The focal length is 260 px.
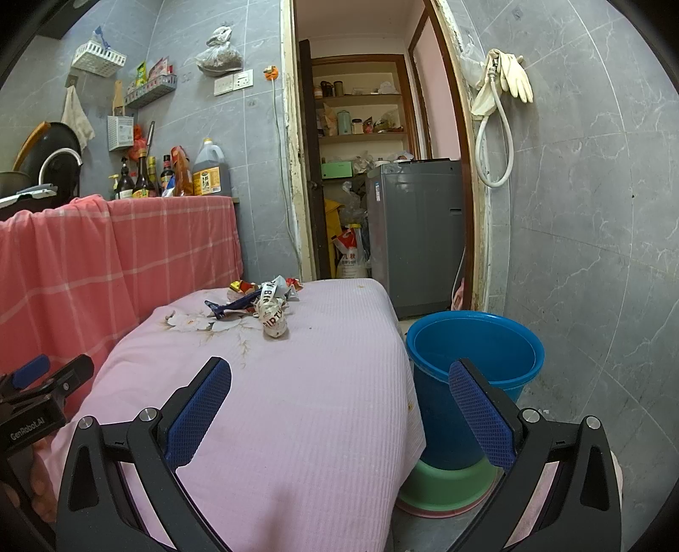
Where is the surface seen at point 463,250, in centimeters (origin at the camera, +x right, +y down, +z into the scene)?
(69.0, -18.0, 130.0)

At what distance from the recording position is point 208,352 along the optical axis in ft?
0.952

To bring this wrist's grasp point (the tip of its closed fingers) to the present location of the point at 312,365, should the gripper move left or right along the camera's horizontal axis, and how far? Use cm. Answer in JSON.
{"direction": "left", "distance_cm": 2.6}

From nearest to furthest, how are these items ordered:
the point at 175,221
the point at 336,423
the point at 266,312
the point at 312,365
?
the point at 336,423
the point at 312,365
the point at 266,312
the point at 175,221

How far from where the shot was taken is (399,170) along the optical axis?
3.888ft

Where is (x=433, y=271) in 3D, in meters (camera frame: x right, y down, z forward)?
(0.523, -0.061, 1.339)

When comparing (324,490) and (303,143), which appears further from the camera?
(303,143)

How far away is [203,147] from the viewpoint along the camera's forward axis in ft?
2.594

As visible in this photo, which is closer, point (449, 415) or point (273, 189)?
point (449, 415)

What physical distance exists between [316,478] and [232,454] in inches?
2.58

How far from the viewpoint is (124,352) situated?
0.909 ft

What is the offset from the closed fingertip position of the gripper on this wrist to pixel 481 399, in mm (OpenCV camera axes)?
(50, 5, -53)

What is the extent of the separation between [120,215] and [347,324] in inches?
17.29

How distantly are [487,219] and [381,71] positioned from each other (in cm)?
192.8

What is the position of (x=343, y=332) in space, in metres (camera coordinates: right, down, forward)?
(0.009, 0.061, 0.324)

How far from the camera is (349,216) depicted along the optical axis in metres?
1.897

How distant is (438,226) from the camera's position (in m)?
1.270

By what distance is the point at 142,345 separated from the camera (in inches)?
11.99

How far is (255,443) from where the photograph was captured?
16.8cm

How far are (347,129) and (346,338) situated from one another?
211.6 cm

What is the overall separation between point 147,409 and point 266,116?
3.334 feet

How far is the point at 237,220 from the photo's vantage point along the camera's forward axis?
3.016 feet

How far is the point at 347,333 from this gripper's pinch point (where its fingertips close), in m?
0.194

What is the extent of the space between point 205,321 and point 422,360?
350 millimetres

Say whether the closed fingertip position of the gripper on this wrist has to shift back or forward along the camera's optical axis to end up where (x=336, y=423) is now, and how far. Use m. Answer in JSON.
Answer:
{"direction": "forward", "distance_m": 0.064}

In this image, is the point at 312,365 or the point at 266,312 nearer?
the point at 312,365

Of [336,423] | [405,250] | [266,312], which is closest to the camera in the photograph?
[336,423]
